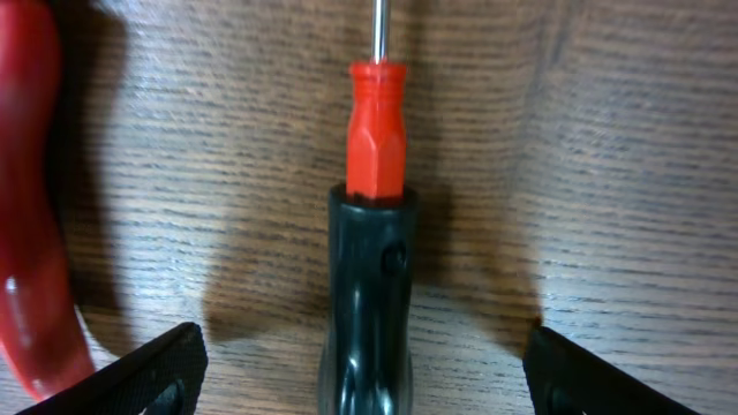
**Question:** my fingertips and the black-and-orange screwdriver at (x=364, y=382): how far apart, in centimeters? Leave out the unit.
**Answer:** 1.6

